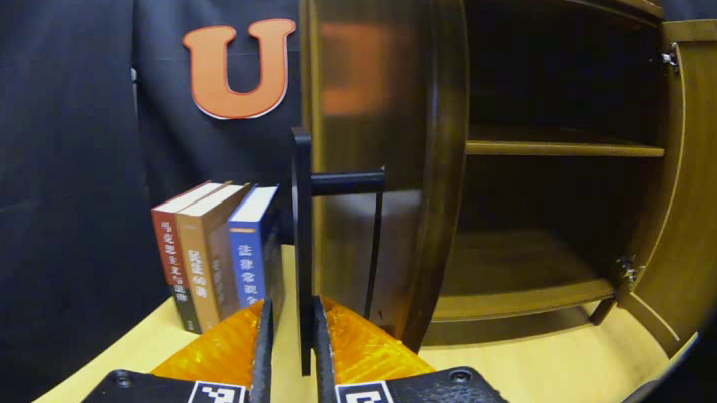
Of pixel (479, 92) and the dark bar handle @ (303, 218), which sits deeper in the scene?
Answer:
Farther: pixel (479, 92)
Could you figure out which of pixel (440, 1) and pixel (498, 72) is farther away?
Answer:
It would be pixel (498, 72).
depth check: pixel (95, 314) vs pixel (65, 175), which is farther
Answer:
Pixel (95, 314) lies farther out.
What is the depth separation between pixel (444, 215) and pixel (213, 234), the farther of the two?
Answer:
My estimate is 0.307 m.
